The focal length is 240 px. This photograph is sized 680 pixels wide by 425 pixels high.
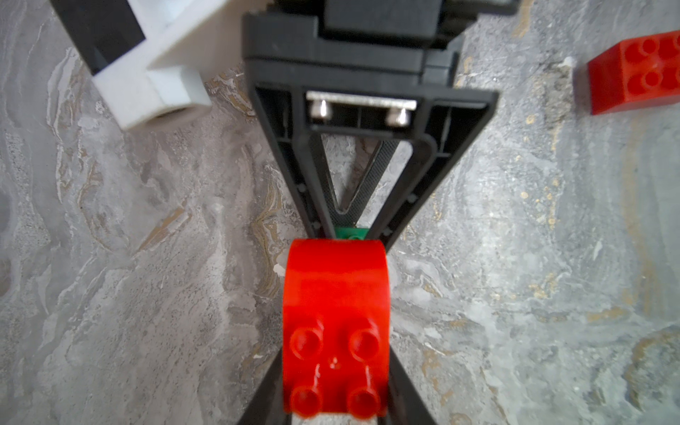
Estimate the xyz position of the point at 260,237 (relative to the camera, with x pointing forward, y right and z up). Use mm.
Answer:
(170, -52, -14)

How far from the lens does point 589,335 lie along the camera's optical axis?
15.1 cm

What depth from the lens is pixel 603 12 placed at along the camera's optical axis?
147mm

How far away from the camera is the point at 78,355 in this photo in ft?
0.613

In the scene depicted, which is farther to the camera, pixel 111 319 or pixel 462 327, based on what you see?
pixel 111 319

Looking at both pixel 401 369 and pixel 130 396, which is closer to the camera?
pixel 401 369

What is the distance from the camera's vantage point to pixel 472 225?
157mm

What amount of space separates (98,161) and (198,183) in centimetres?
8.2

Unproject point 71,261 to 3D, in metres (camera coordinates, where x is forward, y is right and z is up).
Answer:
(0.185, -0.204, -0.032)

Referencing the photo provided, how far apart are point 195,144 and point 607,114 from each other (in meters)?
0.271

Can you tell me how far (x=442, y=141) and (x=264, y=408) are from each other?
87mm

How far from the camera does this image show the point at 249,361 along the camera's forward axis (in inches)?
6.82

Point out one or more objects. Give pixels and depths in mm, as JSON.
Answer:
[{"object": "red top brick", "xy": [334, 313], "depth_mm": 71}]

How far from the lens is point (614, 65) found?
13.6cm

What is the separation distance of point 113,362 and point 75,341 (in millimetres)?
35

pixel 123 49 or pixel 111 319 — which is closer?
pixel 123 49

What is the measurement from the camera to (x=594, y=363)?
0.495 feet

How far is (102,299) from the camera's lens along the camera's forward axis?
0.184 metres
